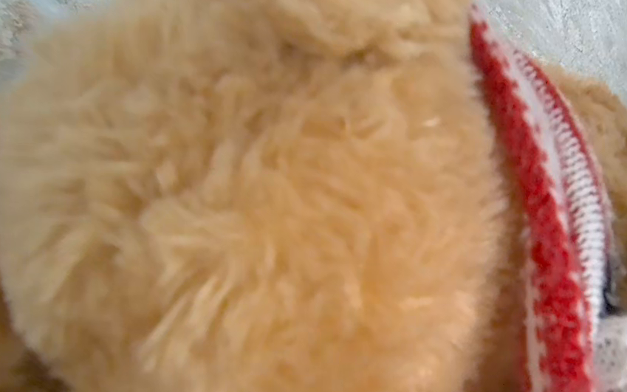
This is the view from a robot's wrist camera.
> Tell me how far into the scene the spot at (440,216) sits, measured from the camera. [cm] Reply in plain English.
The distance between the lens and the spot at (440,216) is 6.9cm.
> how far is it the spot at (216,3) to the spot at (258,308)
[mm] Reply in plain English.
The spot at (216,3) and the spot at (258,308) are 40mm apart.
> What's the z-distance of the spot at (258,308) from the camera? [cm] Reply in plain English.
In this image, the depth of the spot at (258,308) is roughly 6.5cm.
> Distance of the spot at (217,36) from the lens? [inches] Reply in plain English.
The spot at (217,36) appears at a camera distance of 3.0in.
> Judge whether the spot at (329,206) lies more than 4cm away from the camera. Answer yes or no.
Yes
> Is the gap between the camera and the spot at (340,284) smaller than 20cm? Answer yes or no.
Yes
